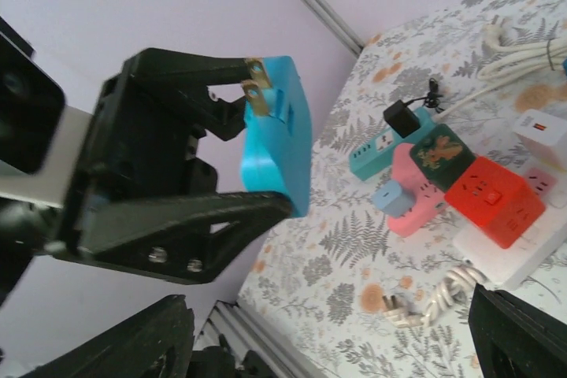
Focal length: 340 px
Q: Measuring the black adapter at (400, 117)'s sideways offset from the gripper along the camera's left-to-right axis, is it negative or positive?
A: positive
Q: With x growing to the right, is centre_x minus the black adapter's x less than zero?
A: yes
